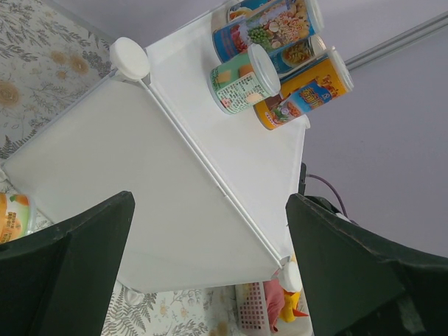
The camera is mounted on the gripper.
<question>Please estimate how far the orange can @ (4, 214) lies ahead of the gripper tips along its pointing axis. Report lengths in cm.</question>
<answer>8.6 cm</answer>
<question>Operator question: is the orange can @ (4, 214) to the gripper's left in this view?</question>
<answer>yes</answer>
